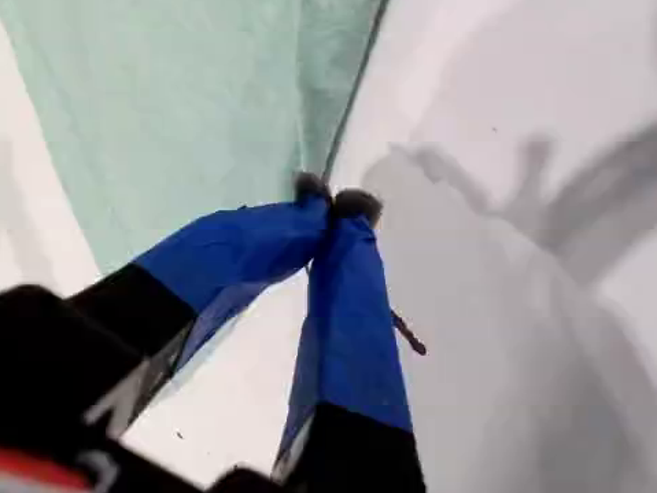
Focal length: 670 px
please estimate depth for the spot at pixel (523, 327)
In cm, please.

Approximately 19cm.

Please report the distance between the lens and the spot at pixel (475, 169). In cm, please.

The spot at pixel (475, 169) sits about 20cm away.

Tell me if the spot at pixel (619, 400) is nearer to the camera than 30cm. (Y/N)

Y

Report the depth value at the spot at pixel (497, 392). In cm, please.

Maybe 20cm.

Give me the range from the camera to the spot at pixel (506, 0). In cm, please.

Looks like 19cm.

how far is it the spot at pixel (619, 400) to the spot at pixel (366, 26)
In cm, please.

Looks like 14cm.

